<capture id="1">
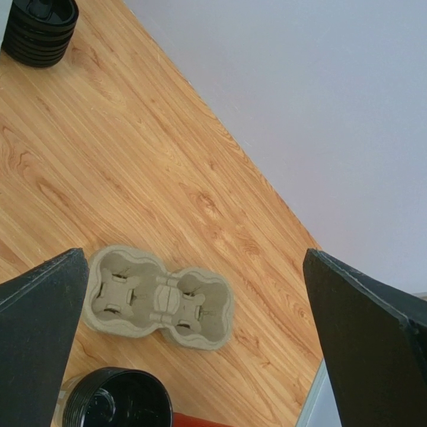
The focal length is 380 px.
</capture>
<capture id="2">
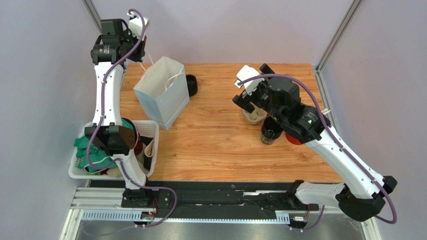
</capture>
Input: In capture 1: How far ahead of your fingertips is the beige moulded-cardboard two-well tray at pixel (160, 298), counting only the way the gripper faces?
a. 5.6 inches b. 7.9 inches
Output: a. 5.6 inches
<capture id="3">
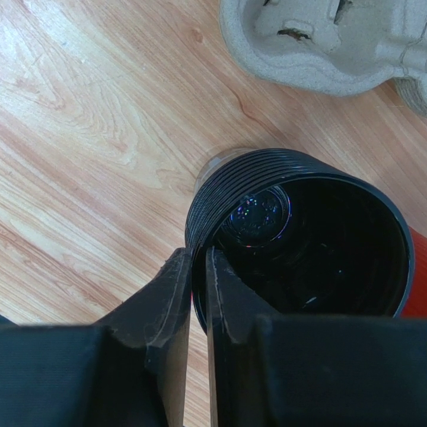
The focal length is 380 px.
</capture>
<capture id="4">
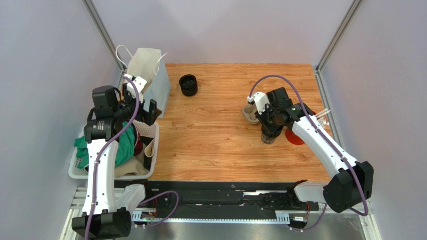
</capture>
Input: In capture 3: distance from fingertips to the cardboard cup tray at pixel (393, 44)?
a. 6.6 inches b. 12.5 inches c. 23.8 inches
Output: a. 6.6 inches
